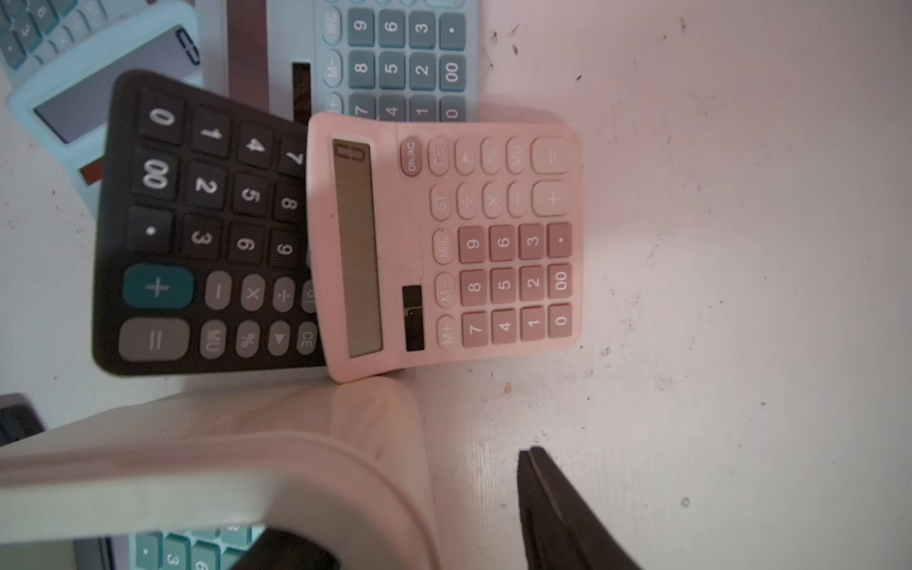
Prompt: Say the move that gets the fingers lined up with the pink calculator seen at 444,241. Answer in cm. Reply in plain English.
Response: You point straight at the pink calculator seen at 444,241 after moving 0.1cm right and 3.2cm up.

Prompt: How far does the hand need to go straight ahead to be even with the pink calculator seen at 444,241, in cm? Reply in plain English.
Response: Projected onto the approach axis, the distance from the fingertips to the pink calculator seen at 444,241 comes to 9.5cm.

